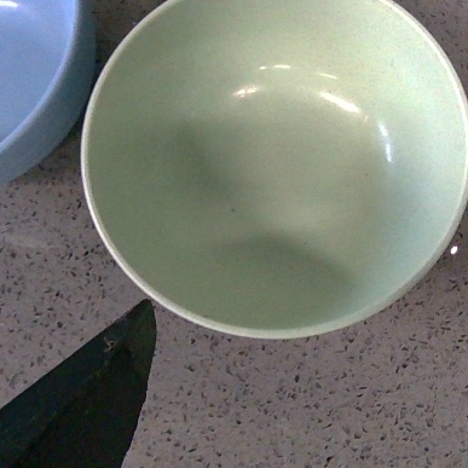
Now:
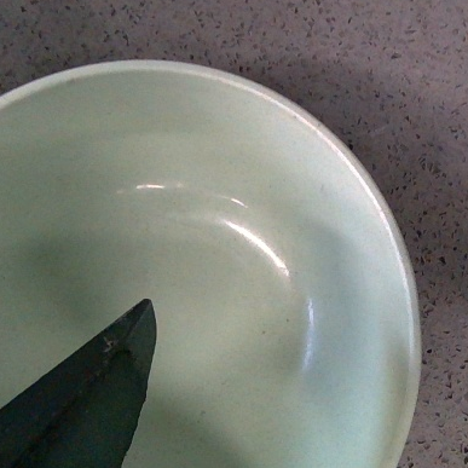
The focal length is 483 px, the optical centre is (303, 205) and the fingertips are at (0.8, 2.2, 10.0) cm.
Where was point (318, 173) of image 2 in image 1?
[395, 46]
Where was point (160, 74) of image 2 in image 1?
out of view
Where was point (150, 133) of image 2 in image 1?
[265, 26]
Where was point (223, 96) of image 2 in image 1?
out of view
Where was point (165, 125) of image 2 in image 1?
[276, 18]
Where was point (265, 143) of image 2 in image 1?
[353, 26]
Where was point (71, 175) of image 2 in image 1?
[208, 65]
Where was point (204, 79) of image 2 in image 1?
out of view
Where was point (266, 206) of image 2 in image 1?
[353, 78]
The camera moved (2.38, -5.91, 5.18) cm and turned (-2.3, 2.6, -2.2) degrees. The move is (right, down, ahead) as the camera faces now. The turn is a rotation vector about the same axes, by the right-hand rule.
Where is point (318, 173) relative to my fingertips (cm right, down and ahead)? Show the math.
Same point in image 1: (395, 46)
Lens distortion: small
Corrected for the turn = (395, 46) rotated by (2.3, -2.6, 2.2) degrees = (380, 29)
Shift in y = 29 - 173 = -144 px
Pixels from centre = 29 - 205 = -176 px
Depth = (focal length · move down - pixels from centre · move ahead) / shift = (483 · (-5.91) - (-176) · 5.18) / (-144) = (-2854.53 - (-911.68)) / (-144) = -1942.85 / (-144) = 13.5 cm
Right of the camera = (x - centre x) · depth / focal length = (318 - 303) · 13.5 / 483 = 0.4 cm
Down from the camera = (y - centre y) · depth / focal length = (173 - 205) · 13.5 / 483 = -0.9 cm
From the fingertips = (right, down, depth) - fingertips = (0.4, -0.9, 13.5) - (0.8, 2.2, 10.0) = (-0.4, -3.1, 3.5) cm
Is that point where the fingertips would close? no
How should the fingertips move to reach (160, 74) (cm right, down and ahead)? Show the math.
Same point in image 1: out of view, so can't triangulate
Depth ≈ 12.0 cm
Right of the camera = (x - centre x) · depth / focal length = (160 - 303) · 12.0 / 483 = -3.6 cm
Down from the camera = (y - centre y) · depth / focal length = (74 - 205) · 12.0 / 483 = -3.3 cm
From the fingertips = (right, down, depth) - fingertips = (-3.6, -3.3, 12.0) - (0.8, 2.2, 10.0) = (-4.4, -5.5, 2.0) cm
Is that point where the fingertips would close? no
